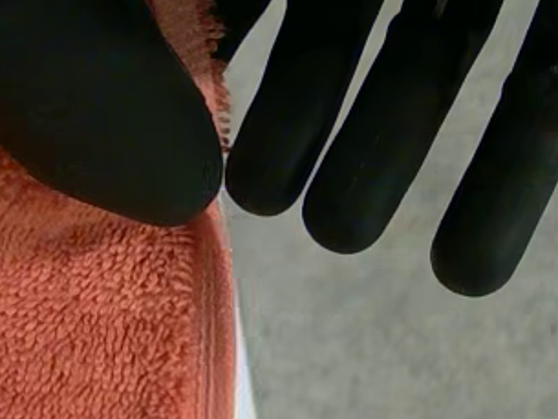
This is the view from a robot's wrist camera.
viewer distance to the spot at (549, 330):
0.523 metres
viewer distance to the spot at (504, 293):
0.527 metres
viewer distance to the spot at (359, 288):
0.550 metres
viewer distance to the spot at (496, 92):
0.513 metres
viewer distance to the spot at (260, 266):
0.565 metres
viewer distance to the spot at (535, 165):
0.121 metres
